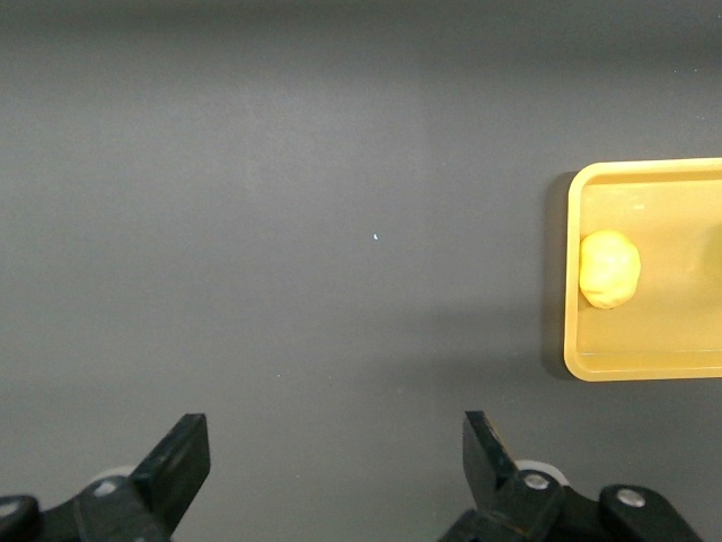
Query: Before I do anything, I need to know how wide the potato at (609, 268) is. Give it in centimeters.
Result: Around 6.7 cm across.
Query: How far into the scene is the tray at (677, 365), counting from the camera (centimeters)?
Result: Roughly 53.8 cm from the viewpoint.
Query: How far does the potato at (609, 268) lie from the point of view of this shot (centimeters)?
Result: Depth: 50.0 cm.
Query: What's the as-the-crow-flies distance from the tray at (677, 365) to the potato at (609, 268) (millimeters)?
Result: Best guess: 165 mm.
